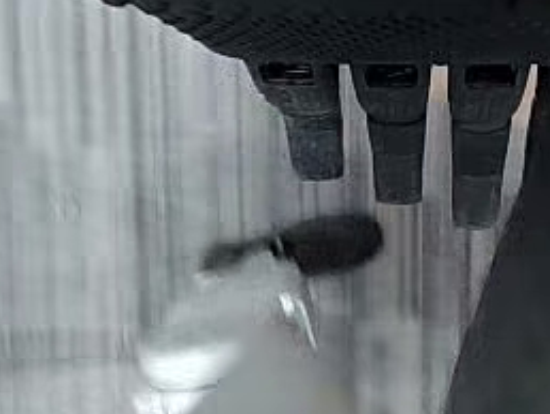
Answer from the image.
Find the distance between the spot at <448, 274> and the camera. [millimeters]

That's 681 millimeters.

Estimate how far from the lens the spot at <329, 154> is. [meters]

The spot at <329, 154> sits about 0.155 meters away.

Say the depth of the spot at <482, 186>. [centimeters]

Somewhere near 15.7 centimeters.

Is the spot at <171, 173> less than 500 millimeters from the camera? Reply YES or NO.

NO

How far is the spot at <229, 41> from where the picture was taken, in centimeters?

8.6 centimeters.

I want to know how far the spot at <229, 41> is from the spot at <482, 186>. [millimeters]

Best guess: 93 millimeters.

